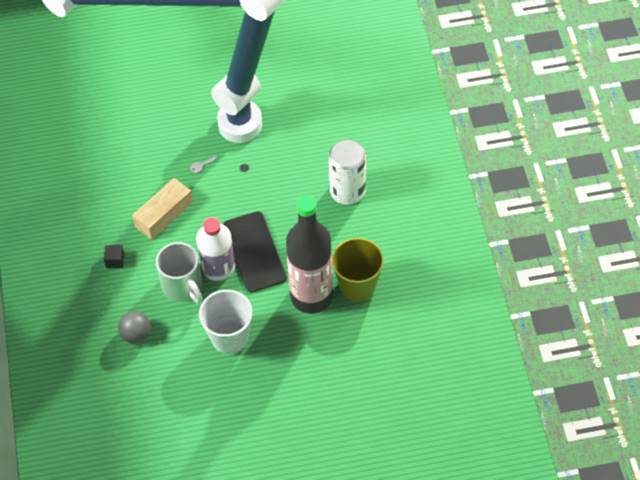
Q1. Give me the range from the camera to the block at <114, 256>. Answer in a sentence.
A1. From the viewpoint of this photo, the block at <114, 256> is 2.6 metres away.

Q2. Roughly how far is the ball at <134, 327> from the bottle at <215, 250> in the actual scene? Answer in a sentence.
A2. The distance from the ball at <134, 327> to the bottle at <215, 250> is 0.2 metres.

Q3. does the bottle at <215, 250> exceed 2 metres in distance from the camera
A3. Yep

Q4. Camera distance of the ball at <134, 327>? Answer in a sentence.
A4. Looking through the camera, the ball at <134, 327> is about 2.5 metres away.

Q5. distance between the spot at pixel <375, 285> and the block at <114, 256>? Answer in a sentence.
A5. The segment joining the spot at pixel <375, 285> and the block at <114, 256> has a length of 0.5 metres.

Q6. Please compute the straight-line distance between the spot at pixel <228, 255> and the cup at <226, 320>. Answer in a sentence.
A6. The estimated distance from the cup at <226, 320> to the spot at pixel <228, 255> is 0.1 metres.

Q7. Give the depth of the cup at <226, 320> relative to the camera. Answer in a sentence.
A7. The estimated depth of the cup at <226, 320> from the camera is 2.6 metres.

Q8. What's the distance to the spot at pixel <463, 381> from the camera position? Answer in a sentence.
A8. The range from the camera to the spot at pixel <463, 381> is 2.5 metres.

